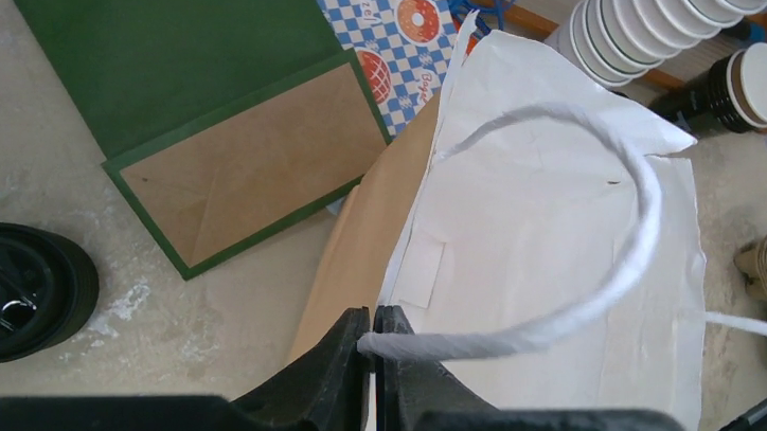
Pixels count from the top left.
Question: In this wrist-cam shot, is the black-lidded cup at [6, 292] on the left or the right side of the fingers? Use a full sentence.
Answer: In this image, the black-lidded cup at [6, 292] sits on the gripper's left.

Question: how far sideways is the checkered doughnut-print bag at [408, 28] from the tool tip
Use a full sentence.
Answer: The TCP must translate sideways to align with the checkered doughnut-print bag at [408, 28], by 1.7 centimeters right.

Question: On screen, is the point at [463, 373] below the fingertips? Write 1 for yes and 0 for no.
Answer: 1.

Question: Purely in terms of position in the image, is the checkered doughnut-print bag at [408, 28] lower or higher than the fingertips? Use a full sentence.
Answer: In the image, the checkered doughnut-print bag at [408, 28] appears higher than the fingertips.

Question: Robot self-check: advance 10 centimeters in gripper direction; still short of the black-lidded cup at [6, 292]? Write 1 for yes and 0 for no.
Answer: 0

